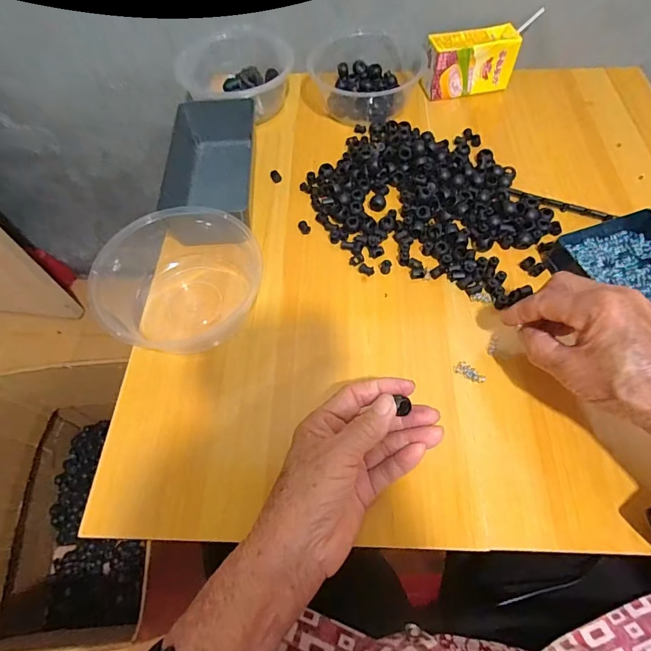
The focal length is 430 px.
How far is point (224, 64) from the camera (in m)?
0.520
